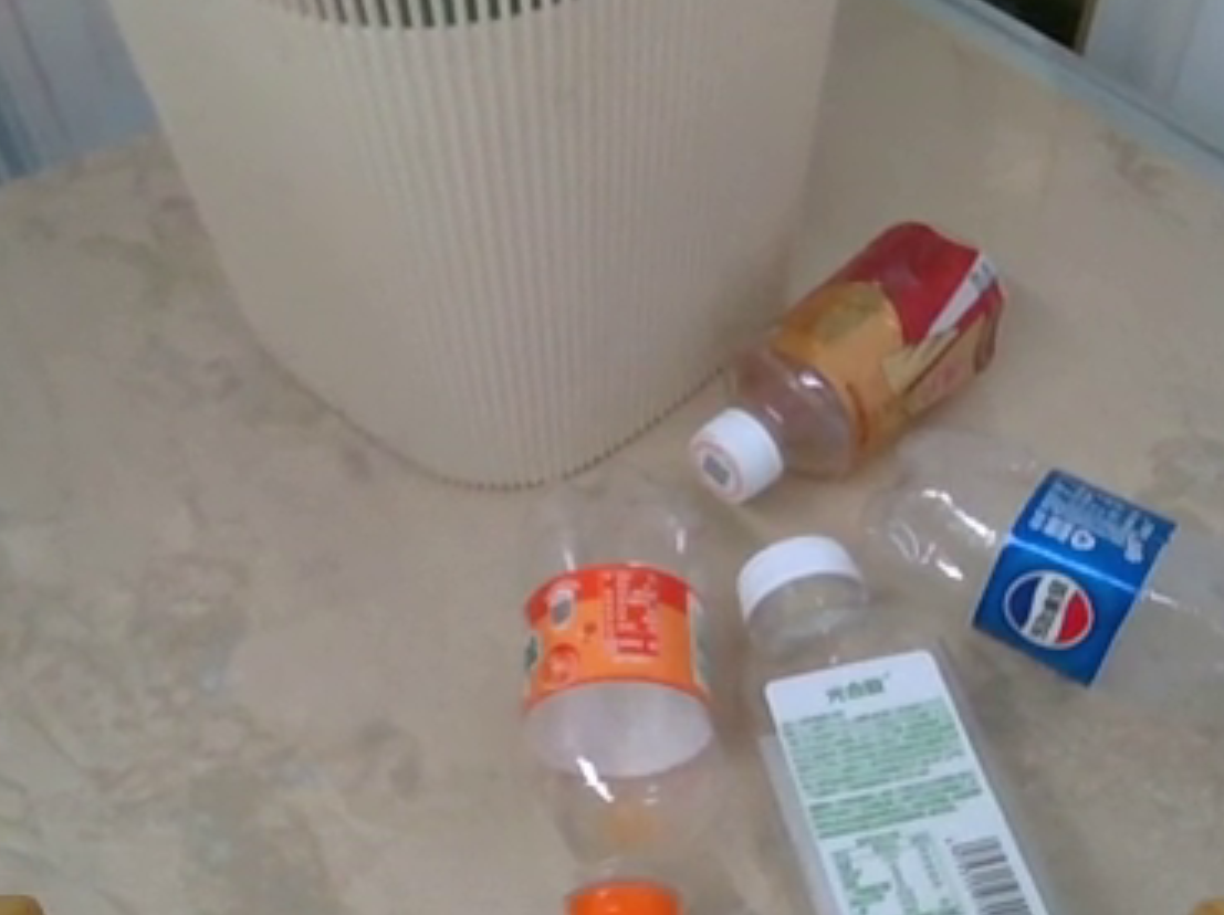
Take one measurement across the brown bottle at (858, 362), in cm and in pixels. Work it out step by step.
Physical size ≈ 13.2 cm
Edges: (712, 482), (984, 260)
Apparent size = sqrt((984 - 712)^2 + (482 - 260)^2) = 351 px
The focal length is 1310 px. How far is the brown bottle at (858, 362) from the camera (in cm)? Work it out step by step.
Distance = focal length * physical size / apparent size = 1310 * 13.2 / 351 = 49.3 cm
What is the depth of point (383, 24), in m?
0.341
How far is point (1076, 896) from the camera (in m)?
0.383
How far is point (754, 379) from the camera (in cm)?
46.9
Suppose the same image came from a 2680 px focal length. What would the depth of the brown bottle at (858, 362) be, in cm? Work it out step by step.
Distance = focal length * physical size / apparent size = 2680 * 13.2 / 351 = 100.8 cm
